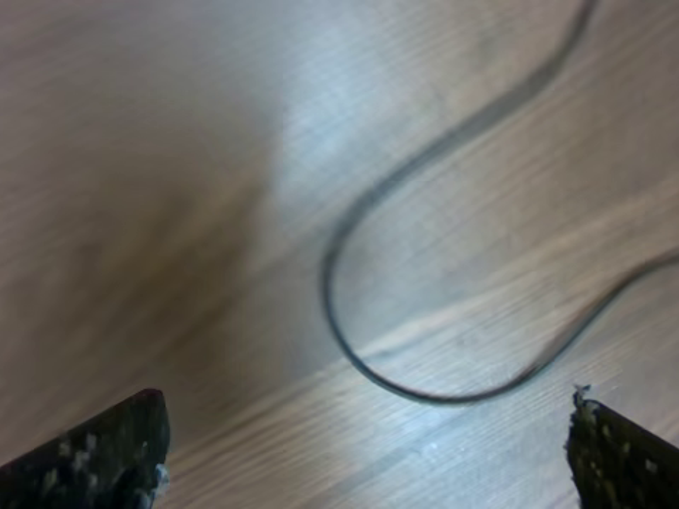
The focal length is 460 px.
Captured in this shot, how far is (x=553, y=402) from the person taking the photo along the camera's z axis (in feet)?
0.94

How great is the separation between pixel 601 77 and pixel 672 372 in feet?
0.67

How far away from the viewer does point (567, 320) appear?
0.900ft

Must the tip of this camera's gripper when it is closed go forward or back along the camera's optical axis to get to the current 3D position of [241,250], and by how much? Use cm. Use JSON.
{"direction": "forward", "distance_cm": 14.6}

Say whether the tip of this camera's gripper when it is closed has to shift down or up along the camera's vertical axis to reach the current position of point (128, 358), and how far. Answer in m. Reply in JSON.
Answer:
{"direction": "down", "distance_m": 0.020}

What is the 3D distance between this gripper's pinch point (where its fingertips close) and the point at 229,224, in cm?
16.2

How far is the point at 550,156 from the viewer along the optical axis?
249mm

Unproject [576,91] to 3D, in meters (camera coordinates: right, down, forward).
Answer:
(0.130, -0.090, 0.243)

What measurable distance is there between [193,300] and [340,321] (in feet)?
0.26

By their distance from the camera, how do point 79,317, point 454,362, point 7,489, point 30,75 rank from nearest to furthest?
point 7,489, point 30,75, point 79,317, point 454,362

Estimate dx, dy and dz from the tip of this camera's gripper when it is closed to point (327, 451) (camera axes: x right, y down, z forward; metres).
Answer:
(-0.013, 0.083, 0.178)

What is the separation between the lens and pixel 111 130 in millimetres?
221

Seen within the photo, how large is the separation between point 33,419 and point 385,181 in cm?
21.9

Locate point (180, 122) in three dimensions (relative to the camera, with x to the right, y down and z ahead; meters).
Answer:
(-0.075, -0.062, 0.223)

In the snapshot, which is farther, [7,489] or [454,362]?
[454,362]

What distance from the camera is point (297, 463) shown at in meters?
0.27

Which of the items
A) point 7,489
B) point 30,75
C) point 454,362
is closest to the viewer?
point 7,489

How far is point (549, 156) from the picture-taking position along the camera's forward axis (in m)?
0.25

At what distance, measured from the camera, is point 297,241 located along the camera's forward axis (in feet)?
0.80

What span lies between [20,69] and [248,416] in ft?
0.66

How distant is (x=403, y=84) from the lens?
23.1cm

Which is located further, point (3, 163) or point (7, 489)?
point (3, 163)

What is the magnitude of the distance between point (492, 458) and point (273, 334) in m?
0.17

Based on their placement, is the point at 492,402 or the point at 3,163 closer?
the point at 3,163

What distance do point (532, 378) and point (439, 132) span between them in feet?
0.54

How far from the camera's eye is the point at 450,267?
10.12 inches

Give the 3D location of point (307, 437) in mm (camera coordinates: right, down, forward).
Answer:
(-18, 107, 269)
